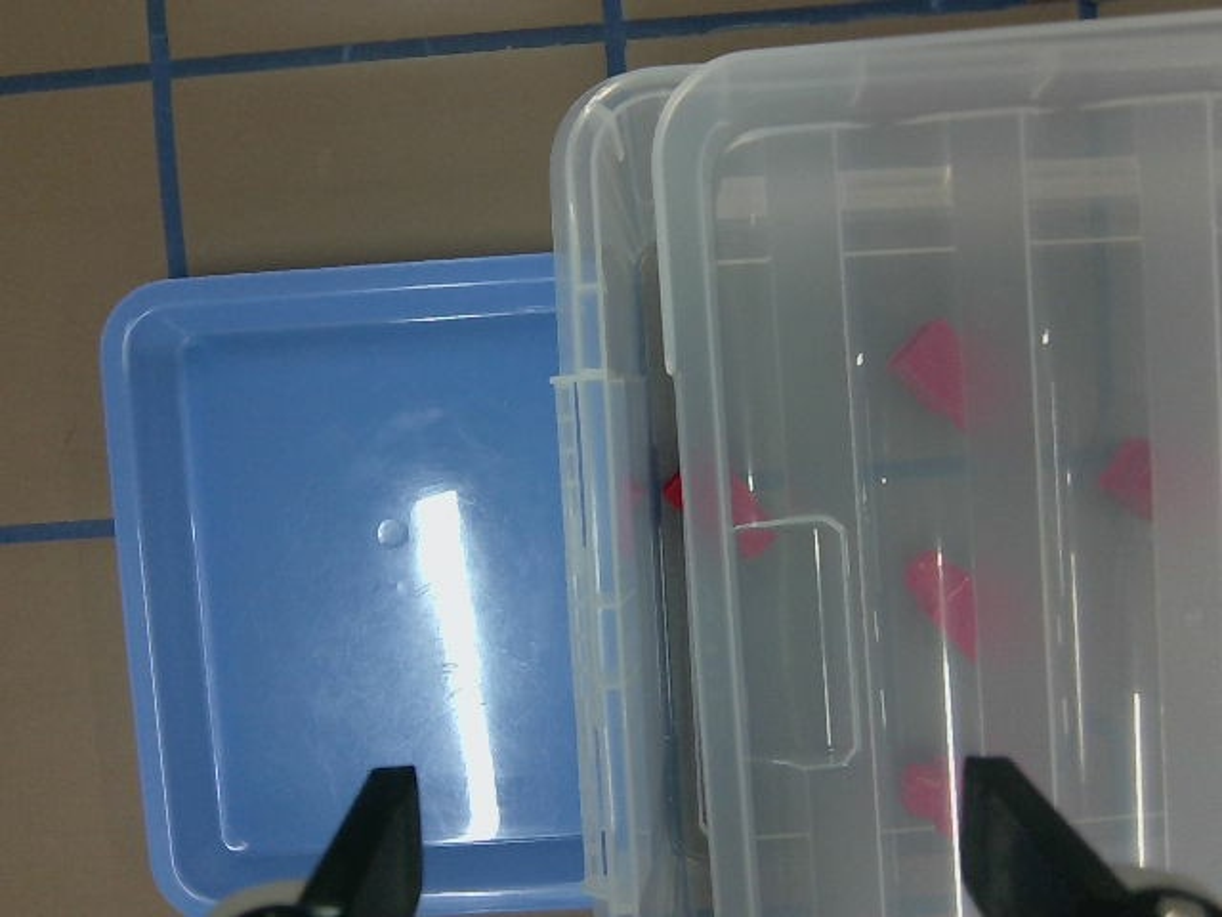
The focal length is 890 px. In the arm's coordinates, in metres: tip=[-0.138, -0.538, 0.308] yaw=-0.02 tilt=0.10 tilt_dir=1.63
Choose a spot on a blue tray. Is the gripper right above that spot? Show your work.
Blue tray: at (337, 497)
Going straight down, the gripper lands at: (650, 564)
Gap right in the picture ≈ -0.166 m
Gap up in the picture ≈ 0.038 m
Picture right, in the arm's axes = (cos(yaw), sin(yaw)) = (cos(-0.02), sin(-0.02)) = (1.000, -0.020)
Picture up, in the arm's axes = (-sin(yaw), cos(yaw)) = (0.020, 1.000)
Move = gap right × picture right + gap up × picture up = -0.166 × (1.000, -0.020) + 0.038 × (0.020, 1.000) = (-0.165, 0.041) m
Target = tip + move = (-0.138, -0.538) + (-0.165, 0.041) = (-0.303, -0.497) m
Length of the move = √((-0.165)² + 0.041²) = 0.170 m
Lined up (within 0.02 m)? 0.170 ≥ 0.02, so no
